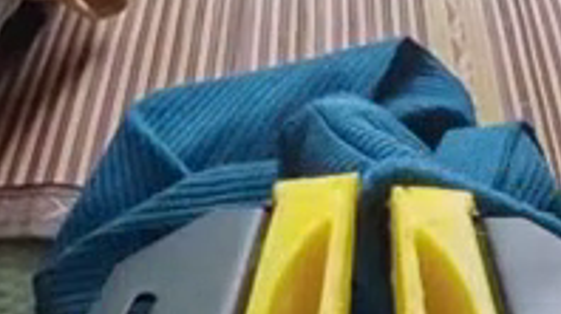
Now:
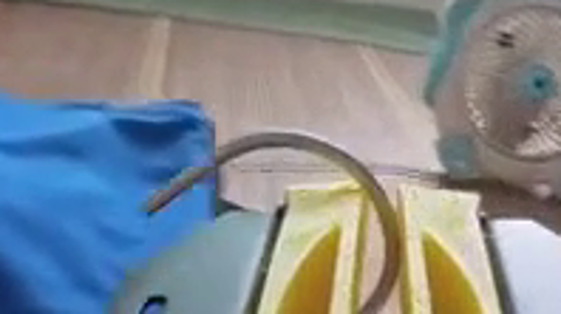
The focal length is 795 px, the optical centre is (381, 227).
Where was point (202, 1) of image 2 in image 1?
out of view
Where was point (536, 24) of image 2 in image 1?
out of view
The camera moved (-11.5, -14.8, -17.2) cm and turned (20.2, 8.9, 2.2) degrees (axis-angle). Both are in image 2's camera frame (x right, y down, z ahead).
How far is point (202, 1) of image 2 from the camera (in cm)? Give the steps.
Same point in image 1: out of view, so can't triangulate
Depth: about 183.2 cm
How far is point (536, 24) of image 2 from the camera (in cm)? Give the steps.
Same point in image 1: out of view, so can't triangulate
Depth: about 114.8 cm
